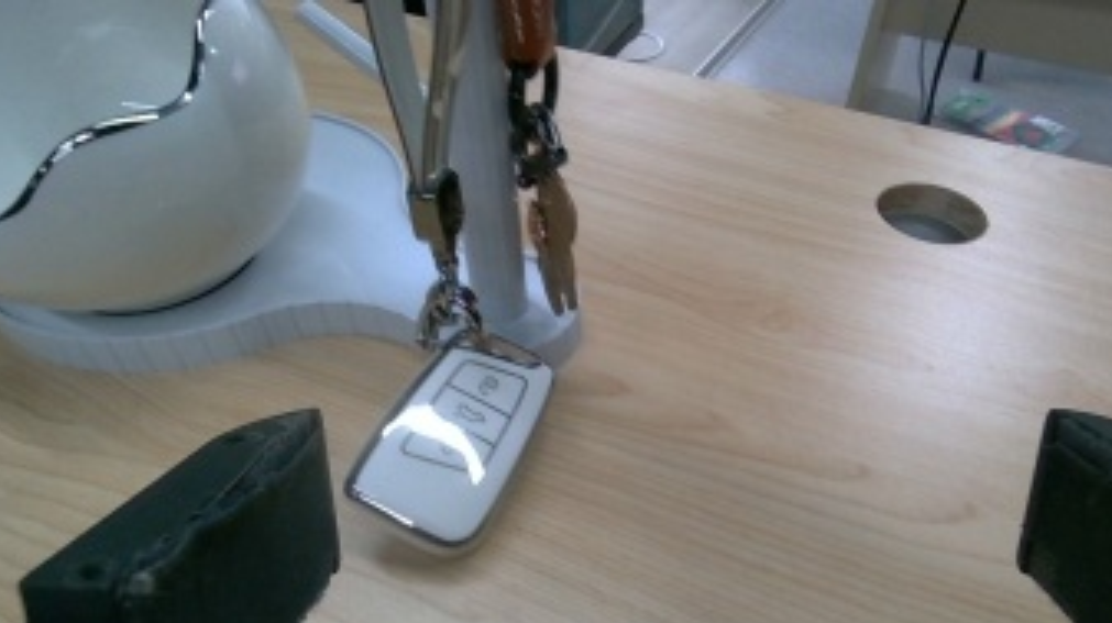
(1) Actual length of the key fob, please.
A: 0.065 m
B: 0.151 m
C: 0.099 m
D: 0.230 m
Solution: A
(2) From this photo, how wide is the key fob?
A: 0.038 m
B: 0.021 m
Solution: A
